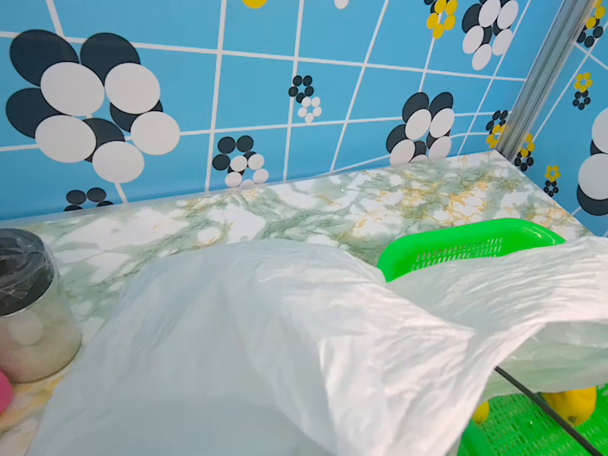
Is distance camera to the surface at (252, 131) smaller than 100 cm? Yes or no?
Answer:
yes
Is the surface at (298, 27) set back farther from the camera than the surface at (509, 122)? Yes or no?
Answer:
no
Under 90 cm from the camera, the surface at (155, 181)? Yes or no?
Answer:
yes
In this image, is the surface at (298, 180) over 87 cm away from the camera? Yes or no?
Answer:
no
